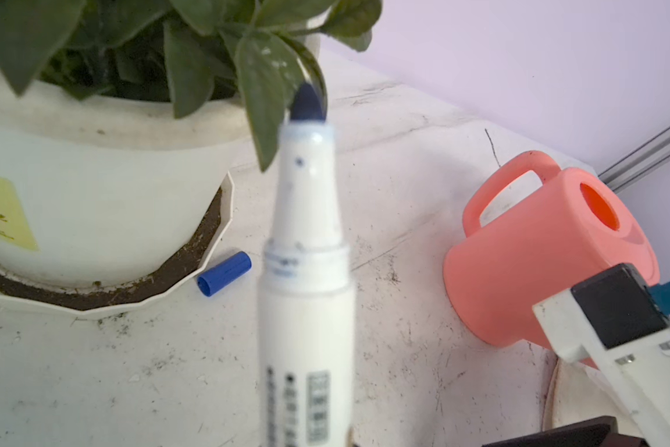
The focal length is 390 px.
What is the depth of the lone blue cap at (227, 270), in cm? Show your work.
Actual span ≈ 3.6 cm
Edge pixels: (200, 289), (248, 256)
Span in pixels = √((248 - 200)² + (289 - 256)²) = 58 px
Depth = focal length × actual span / span in pixels = 390 × 3.6 / 58 = 24.2 cm
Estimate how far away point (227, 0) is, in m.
0.086
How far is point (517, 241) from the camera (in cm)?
29.6
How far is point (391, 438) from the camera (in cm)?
25.4
